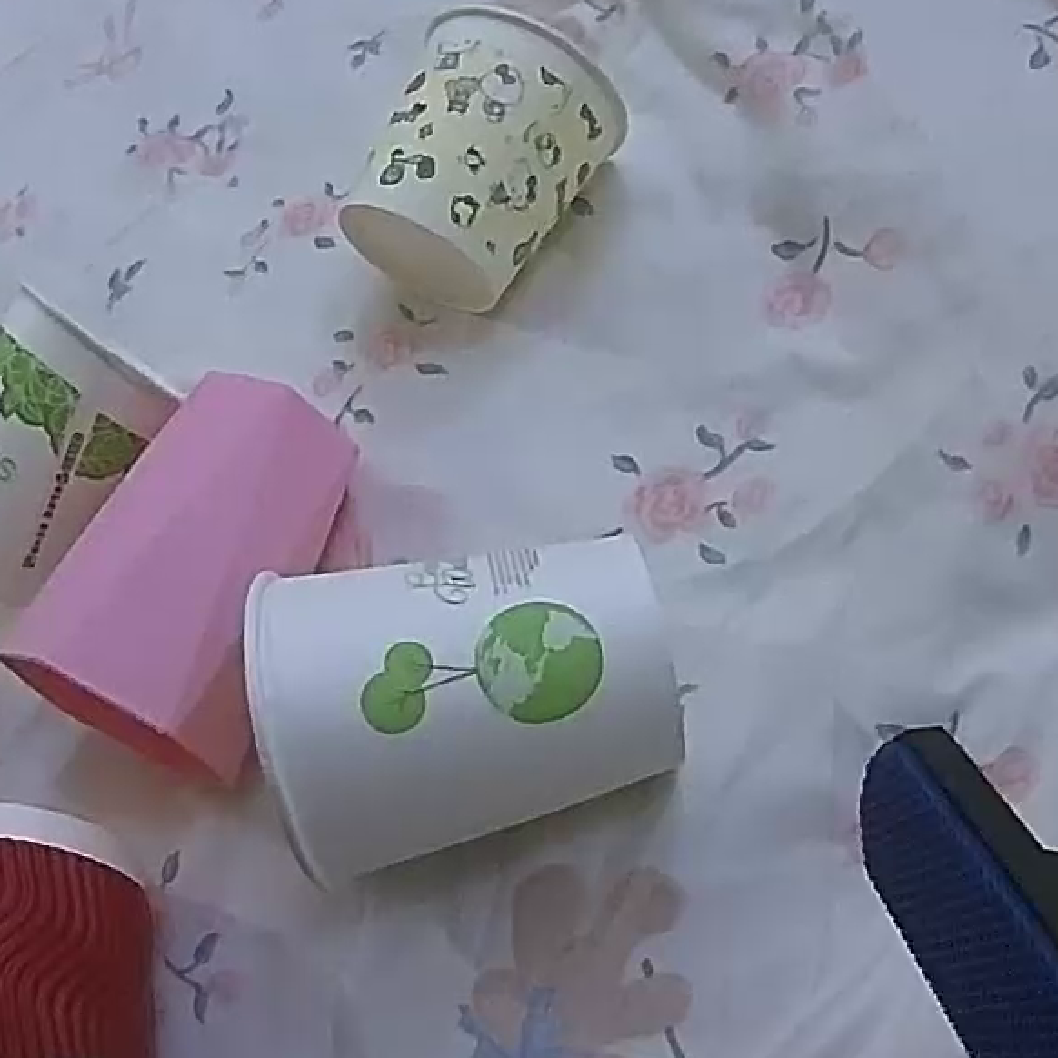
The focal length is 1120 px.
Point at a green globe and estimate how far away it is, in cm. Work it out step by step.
Location: (542, 664)
Endpoints: (475, 663), (604, 663)
Span in pixels = 604 − 475 = 129 px
Actual span ≈ 2.5 cm
Distance = focal length × actual span / span in pixels = 1120 × 2.5 / 129 = 21.7 cm
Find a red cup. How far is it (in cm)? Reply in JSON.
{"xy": [26, 977], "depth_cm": 21.2}
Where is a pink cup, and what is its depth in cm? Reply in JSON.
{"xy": [128, 640], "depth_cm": 24.8}
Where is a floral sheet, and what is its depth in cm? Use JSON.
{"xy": [1037, 360], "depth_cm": 24.7}
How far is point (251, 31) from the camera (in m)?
0.463
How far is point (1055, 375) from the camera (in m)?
0.242
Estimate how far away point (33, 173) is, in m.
0.461
